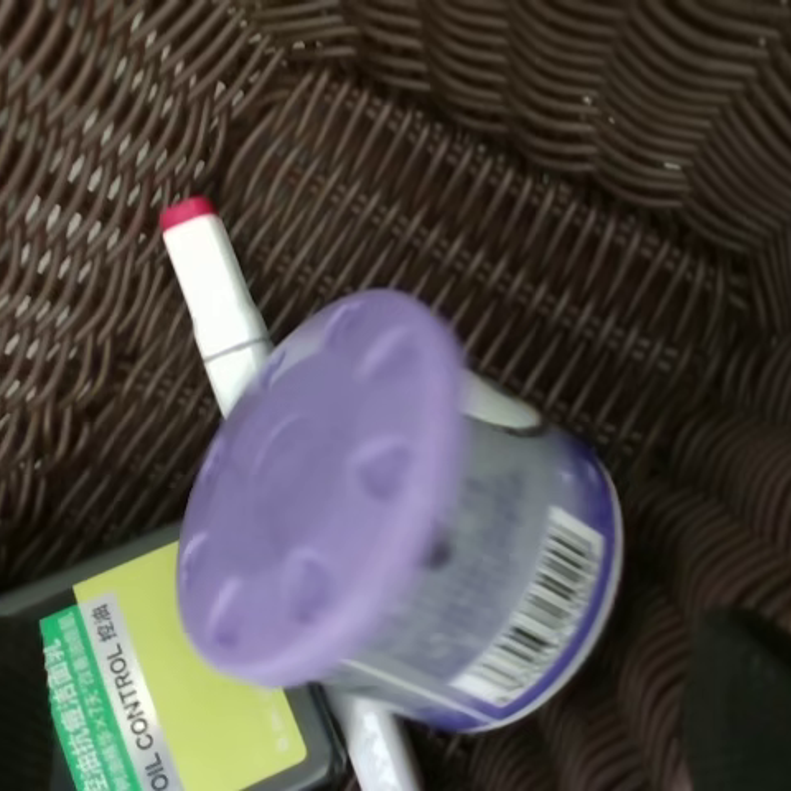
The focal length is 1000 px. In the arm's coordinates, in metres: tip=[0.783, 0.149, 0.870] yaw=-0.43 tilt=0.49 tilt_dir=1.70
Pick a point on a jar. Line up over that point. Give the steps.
Jar: pixel (490, 577)
Going straight down, the gripper lands at: (387, 619)
Gap right in the picture ≈ 0.014 m
Gap up in the picture ≈ 0.005 m
Picture right, in the arm's axes = (cos(yaw), sin(yaw)) = (cos(-0.43), sin(-0.43)) = (0.909, -0.417)
Picture up, in the arm's axes = (-sin(yaw), cos(yaw)) = (0.417, 0.909)
Move = gap right · picture right + gap up · picture up = 0.014 · (0.909, -0.417) + 0.005 · (0.417, 0.909) = (0.015, -0.001) m
New position = tip + move = (0.783, 0.149) + (0.015, -0.001) = (0.798, 0.148) m
Distance to move = √(0.015² + (-0.001)²) = 0.015 m
Already lined up (within 0.02 m)? 0.015 < 0.02, so yes
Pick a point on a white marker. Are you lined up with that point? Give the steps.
White marker: pixel (218, 322)
Going straight down, the gripper lands at: (387, 619)
Gap right in the picture ≈ -0.052 m
Gap up in the picture ≈ 0.048 m
Picture right, in the arm's axes = (cos(yaw), sin(yaw)) = (cos(-0.43), sin(-0.43)) = (0.909, -0.417)
Picture up, in the arm's axes = (-sin(yaw), cos(yaw)) = (0.417, 0.909)
Move = gap right · picture right + gap up · picture up = -0.052 · (0.909, -0.417) + 0.048 · (0.417, 0.909) = (-0.027, 0.065) m
New position = tip + move = (0.783, 0.149) + (-0.027, 0.065) = (0.756, 0.214) m
Distance to move = √((-0.027)² + 0.065²) = 0.070 m
Lined up (within 0.02 m)? 0.070 ≥ 0.02, so no
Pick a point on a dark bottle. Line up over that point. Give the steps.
Dark bottle: pixel (152, 694)
Going straight down, the gripper lands at: (387, 619)
Gap right in the picture ≈ -0.052 m
Gap up in the picture ≈ -0.023 m
Picture right, in the arm's axes = (cos(yaw), sin(yaw)) = (cos(-0.43), sin(-0.43)) = (0.909, -0.417)
Picture up, in the arm's axes = (-sin(yaw), cos(yaw)) = (0.417, 0.909)
Move = gap right · picture right + gap up · picture up = -0.052 · (0.909, -0.417) + (-0.023) · (0.417, 0.909) = (-0.057, 0.001) m
New position = tip + move = (0.783, 0.149) + (-0.057, 0.001) = (0.726, 0.150) m
Distance to move = √((-0.057)² + 0.001²) = 0.057 m
Already lined up (within 0.02 m)? 0.057 ≥ 0.02, so no
